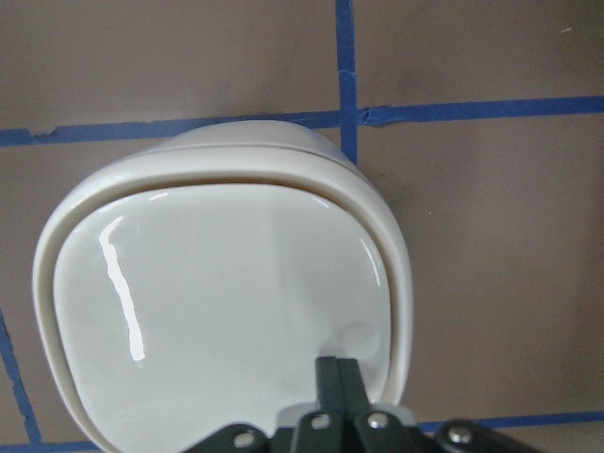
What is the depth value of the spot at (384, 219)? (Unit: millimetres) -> About 142 millimetres
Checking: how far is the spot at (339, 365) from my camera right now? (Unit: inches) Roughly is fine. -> About 6 inches
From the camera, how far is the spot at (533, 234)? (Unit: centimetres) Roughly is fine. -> About 29 centimetres
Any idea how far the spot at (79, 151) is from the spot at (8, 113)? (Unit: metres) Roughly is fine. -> About 0.04 metres
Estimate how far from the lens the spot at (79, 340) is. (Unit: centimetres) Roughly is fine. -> About 15 centimetres
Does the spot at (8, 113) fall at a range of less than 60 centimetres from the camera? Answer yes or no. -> Yes
